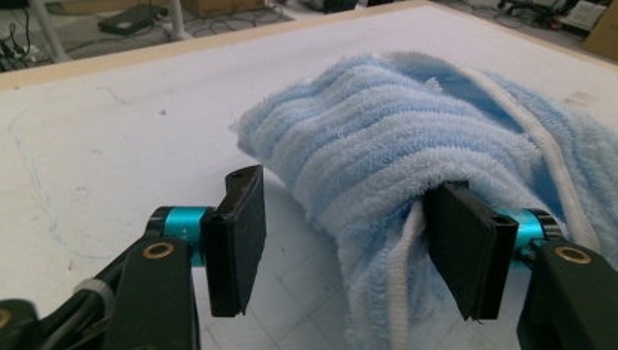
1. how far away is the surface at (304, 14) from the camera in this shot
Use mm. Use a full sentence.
In this image, the depth of the surface at (304, 14) is roughly 2266 mm.
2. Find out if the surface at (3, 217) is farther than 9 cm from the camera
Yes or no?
Yes.
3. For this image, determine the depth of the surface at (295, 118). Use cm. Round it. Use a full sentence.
Looking through the camera, the surface at (295, 118) is about 16 cm away.
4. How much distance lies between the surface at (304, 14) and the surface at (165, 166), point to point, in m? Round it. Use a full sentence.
The vector from the surface at (304, 14) to the surface at (165, 166) has a length of 2.34 m.
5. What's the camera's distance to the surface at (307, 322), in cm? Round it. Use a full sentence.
The camera is separated from the surface at (307, 322) by 15 cm.
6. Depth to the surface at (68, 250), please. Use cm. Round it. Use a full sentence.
The z-distance from the camera to the surface at (68, 250) is 17 cm.
